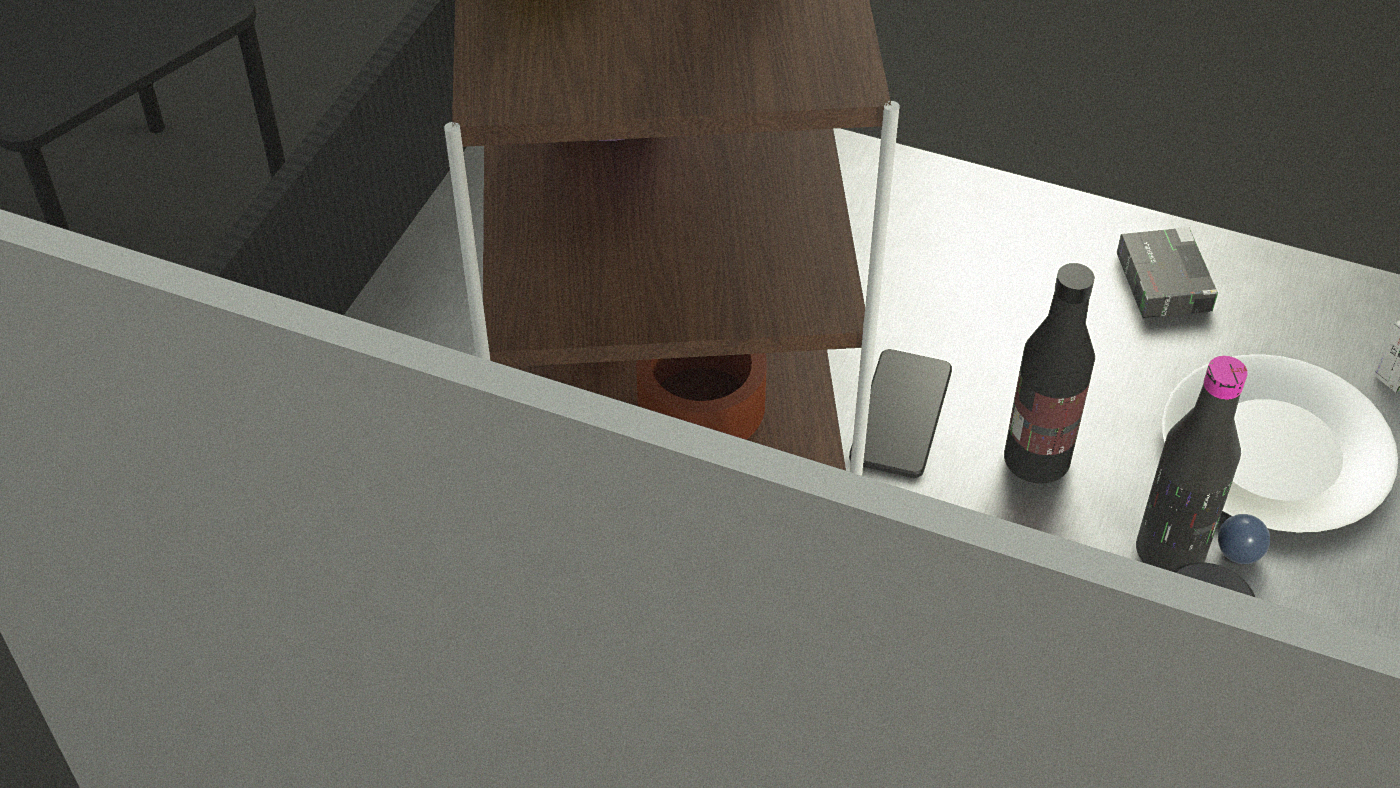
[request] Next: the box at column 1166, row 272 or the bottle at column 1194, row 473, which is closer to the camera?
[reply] The bottle
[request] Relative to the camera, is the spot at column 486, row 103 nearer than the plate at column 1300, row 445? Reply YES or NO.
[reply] YES
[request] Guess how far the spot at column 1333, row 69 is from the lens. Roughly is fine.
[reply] Approximately 3.4 metres
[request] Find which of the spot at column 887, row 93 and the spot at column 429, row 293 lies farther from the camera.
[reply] The spot at column 429, row 293
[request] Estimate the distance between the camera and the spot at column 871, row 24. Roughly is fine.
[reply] Approximately 1.1 metres
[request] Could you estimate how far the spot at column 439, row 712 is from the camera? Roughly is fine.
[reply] Approximately 1.2 metres
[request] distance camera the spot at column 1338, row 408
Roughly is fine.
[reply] Approximately 1.7 metres
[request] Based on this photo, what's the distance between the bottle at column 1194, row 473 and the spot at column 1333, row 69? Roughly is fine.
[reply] Approximately 2.2 metres
